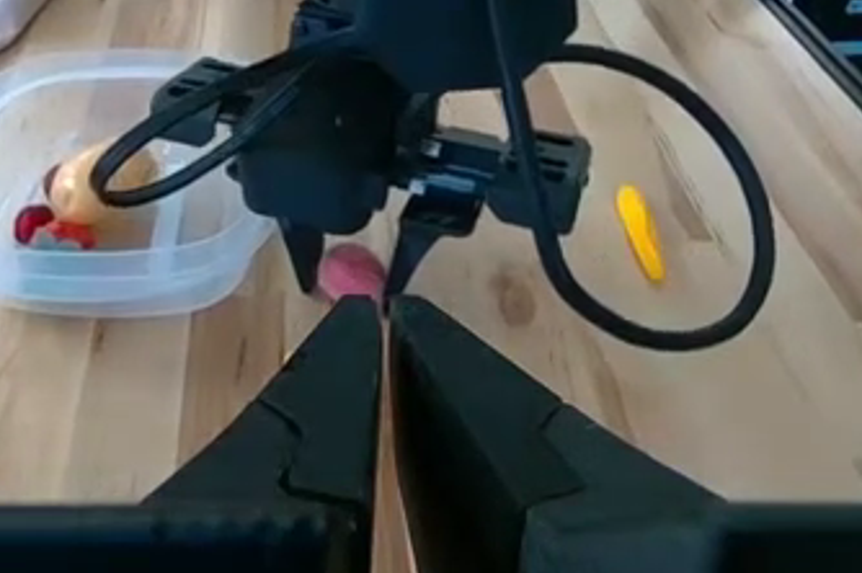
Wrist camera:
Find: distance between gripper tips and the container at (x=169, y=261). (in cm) 28.5 cm
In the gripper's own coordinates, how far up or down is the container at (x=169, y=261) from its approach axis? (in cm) down 10.5 cm
